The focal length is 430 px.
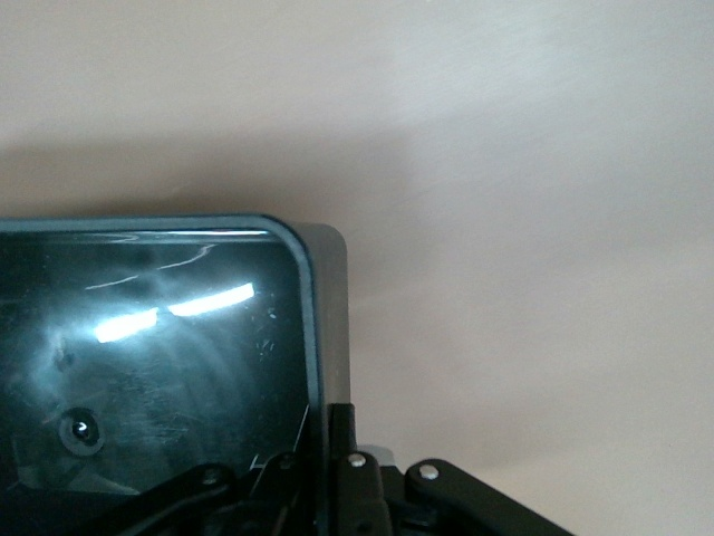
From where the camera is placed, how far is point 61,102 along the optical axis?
0.251m

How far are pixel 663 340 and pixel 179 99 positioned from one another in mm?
351

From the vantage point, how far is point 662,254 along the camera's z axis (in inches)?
10.91

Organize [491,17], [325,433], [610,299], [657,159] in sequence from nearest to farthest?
[325,433] → [491,17] → [657,159] → [610,299]

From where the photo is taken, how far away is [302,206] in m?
0.268

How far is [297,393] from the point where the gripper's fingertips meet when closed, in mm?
68

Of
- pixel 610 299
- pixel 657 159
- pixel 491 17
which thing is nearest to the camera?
pixel 491 17

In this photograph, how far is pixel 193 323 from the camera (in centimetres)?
22.9

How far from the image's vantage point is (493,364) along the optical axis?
30.0 cm

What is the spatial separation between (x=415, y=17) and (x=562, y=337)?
0.732 ft

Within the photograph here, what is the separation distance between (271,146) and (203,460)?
0.185 m

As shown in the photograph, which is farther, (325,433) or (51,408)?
(51,408)

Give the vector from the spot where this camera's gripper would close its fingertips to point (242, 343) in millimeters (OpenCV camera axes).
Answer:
(-51, -21, 64)

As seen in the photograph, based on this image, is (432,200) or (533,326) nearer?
(432,200)

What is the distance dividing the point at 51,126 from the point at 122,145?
1.65 inches

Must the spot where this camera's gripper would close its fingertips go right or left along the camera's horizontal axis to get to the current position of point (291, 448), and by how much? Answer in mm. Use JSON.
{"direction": "left", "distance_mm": 26}

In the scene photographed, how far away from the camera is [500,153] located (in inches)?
10.21

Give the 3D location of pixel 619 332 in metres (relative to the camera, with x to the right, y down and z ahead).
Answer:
(0.178, 0.043, 0.293)

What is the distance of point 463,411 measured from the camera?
31.1 cm

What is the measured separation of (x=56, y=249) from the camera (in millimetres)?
227

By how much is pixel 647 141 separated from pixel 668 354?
14.9 cm

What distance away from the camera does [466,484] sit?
0.344 ft

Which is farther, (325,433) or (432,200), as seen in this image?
(432,200)

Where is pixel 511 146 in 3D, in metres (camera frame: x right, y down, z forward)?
(0.091, -0.074, 0.258)

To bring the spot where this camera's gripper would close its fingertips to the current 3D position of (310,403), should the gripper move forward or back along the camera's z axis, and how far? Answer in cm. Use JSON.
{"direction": "back", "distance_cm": 3.3}

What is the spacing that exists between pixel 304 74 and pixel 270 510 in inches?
8.90

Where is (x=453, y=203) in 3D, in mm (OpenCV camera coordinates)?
(58, -41, 268)
